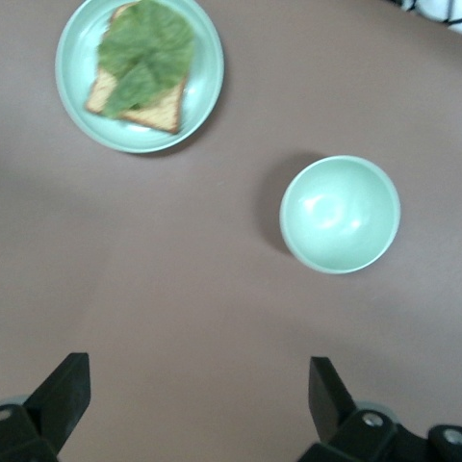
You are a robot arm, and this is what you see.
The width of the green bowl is 14 cm.
